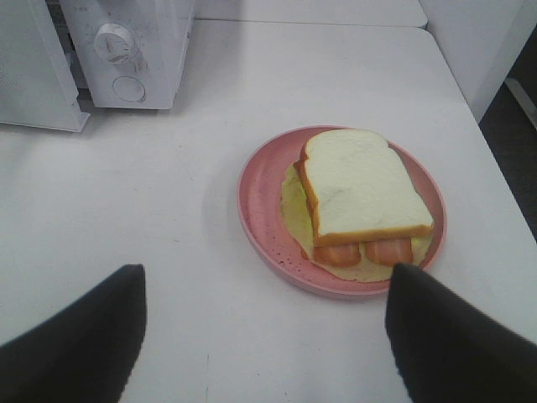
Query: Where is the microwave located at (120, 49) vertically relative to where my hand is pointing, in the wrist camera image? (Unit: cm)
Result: 4.8 up
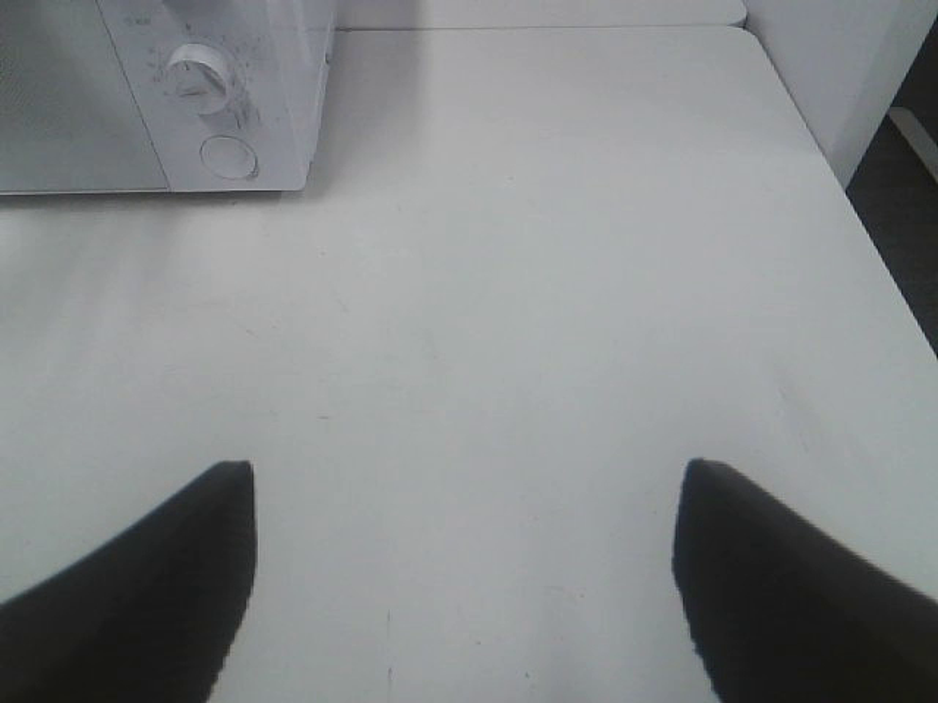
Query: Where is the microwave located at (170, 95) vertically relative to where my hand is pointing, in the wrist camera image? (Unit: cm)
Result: 4.1 up
